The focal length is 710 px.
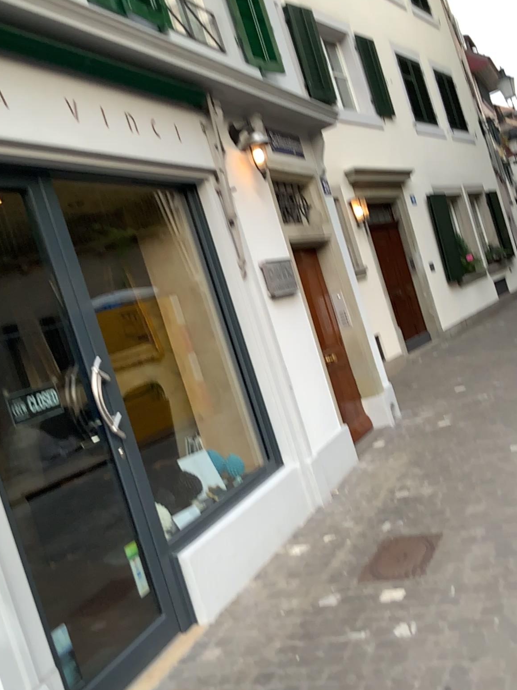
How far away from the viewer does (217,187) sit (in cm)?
480

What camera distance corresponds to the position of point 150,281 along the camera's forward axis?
4979 millimetres

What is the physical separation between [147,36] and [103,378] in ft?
6.59

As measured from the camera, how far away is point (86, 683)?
2.96 metres

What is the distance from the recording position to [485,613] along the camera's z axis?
2855 mm

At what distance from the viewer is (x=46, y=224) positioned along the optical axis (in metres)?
3.43

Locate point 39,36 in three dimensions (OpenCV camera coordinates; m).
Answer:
(-1.03, -1.45, 3.35)

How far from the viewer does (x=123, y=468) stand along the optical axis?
3526 mm

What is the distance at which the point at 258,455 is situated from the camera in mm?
4890

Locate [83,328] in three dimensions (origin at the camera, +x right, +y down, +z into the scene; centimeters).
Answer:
(-85, -8, 349)

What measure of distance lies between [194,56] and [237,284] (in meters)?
1.48

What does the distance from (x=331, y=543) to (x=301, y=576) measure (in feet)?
1.38

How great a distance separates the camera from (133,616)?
3.43 metres

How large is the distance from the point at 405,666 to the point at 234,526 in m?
1.57

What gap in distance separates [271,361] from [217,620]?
187cm

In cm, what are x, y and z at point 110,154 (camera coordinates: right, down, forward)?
(-79, -102, 380)

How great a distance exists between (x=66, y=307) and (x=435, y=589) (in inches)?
85.0

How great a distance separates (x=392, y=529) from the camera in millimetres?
4062
